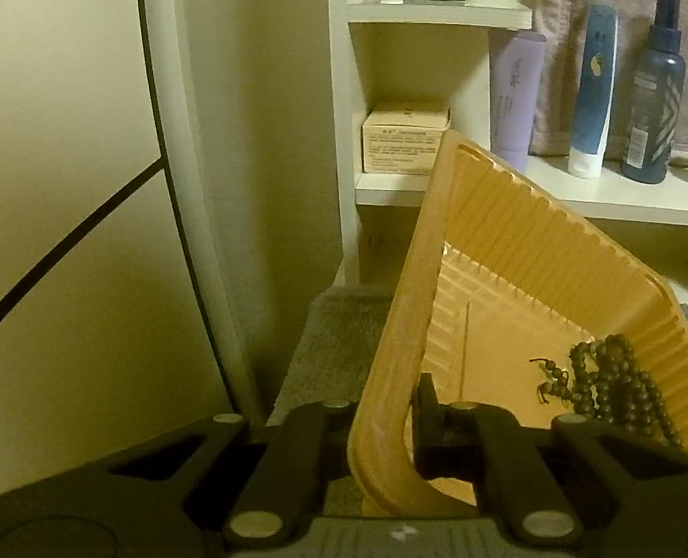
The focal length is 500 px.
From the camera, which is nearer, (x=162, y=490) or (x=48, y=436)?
(x=162, y=490)

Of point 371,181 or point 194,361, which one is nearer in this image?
point 371,181

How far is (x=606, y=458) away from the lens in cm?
6.7

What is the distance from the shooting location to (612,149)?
1.149ft

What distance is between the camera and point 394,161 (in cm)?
35.5

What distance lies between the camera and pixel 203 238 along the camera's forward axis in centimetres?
46.9

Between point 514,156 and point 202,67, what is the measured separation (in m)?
0.29

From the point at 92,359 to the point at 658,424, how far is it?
38.2cm

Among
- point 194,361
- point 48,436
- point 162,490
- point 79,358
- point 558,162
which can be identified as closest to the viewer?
point 162,490

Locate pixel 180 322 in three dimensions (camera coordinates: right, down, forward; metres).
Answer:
(-0.161, 0.042, 0.466)

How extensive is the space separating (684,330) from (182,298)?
0.43 m

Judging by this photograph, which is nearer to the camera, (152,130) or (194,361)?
(152,130)

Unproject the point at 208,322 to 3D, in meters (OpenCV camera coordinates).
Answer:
(-0.150, 0.047, 0.529)

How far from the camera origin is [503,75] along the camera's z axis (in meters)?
0.31

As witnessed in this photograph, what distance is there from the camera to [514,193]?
29.0 cm

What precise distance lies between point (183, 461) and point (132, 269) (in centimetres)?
34.5

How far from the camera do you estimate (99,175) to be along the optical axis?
33.1 cm

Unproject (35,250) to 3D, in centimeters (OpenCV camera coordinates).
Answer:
(-20.1, -1.6, 27.5)

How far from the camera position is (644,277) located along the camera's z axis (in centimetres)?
30.0

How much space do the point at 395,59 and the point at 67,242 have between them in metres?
0.29

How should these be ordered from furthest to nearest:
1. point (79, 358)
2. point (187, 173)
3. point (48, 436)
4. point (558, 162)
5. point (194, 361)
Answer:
point (194, 361)
point (187, 173)
point (558, 162)
point (79, 358)
point (48, 436)

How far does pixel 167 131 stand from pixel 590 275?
362 millimetres

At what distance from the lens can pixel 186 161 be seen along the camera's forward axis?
1.385 ft
